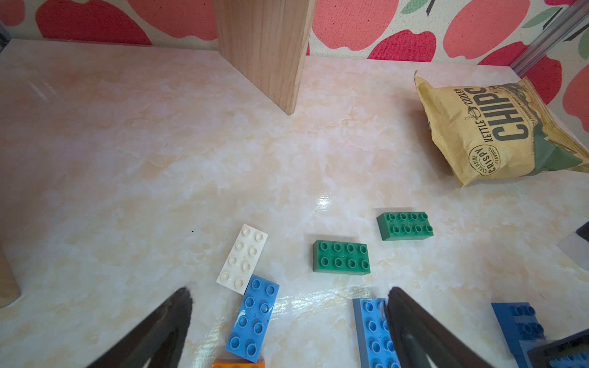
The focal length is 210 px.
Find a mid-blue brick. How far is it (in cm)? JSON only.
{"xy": [250, 326], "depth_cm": 19.8}
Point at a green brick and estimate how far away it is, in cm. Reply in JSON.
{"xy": [338, 257], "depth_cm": 24.2}
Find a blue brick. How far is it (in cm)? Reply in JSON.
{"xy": [516, 315], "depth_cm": 23.6}
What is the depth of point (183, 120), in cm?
32.6
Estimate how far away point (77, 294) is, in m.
0.206
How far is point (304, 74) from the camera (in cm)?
42.4
